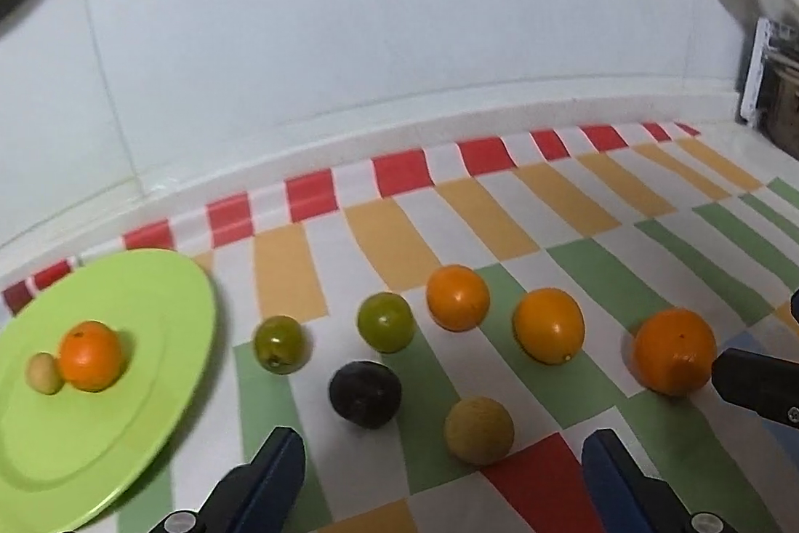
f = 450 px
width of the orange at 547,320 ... 32mm
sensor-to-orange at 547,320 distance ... 196mm
